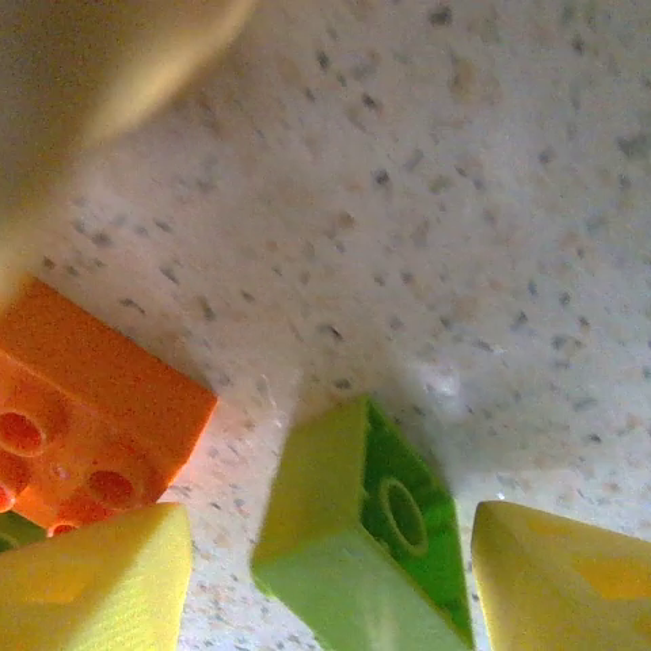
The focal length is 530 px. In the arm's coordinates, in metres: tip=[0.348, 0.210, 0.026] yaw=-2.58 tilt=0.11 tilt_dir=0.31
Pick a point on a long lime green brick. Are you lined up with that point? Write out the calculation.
Long lime green brick: at (357, 549)
Going straight down, the gripper lands at: (329, 528)
Error right in the image ≈ 0.006 m
Error up in the image ≈ 0.014 m, ignoring height (the point only appears below the landing spot because of the viewpoint)
Image right, in the arm's axes = (cos(yaw), sin(yaw)) = (cos(-2.58), sin(-2.58)) = (-0.846, -0.533)
Image up, in the arm's axes = (-sin(yaw), cos(yaw)) = (0.533, -0.846)
Move = error right · image right + error up · image up = 0.006 · (-0.846, -0.533) + 0.014 · (0.533, -0.846) = (0.002, -0.015) m
Target = tip + move = (0.348, 0.210) + (0.002, -0.015) = (0.350, 0.195) m
Distance to move = √(0.002² + (-0.015)²) = 0.015 m
Lined up (within 0.02 m)? 0.015 < 0.02, so yes
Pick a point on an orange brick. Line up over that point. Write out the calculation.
Orange brick: at (56, 421)
Going straight down, the gripper lands at: (329, 528)
Error right in the image ≈ -0.042 m
Error up in the image ≈ 0.023 m
Image right, in the arm's axes = (cos(yaw), sin(yaw)) = (cos(-2.58), sin(-2.58)) = (-0.846, -0.533)
Image up, in the arm's axes = (-sin(yaw), cos(yaw)) = (0.533, -0.846)
Move = error right · image right + error up · image up = -0.042 · (-0.846, -0.533) + 0.023 · (0.533, -0.846) = (0.048, 0.003) m
Target = tip + move = (0.348, 0.210) + (0.048, 0.003) = (0.396, 0.213) m
Distance to move = √(0.048² + 0.003²) = 0.048 m
Already lined up (within 0.02 m)? 0.048 ≥ 0.02, so no
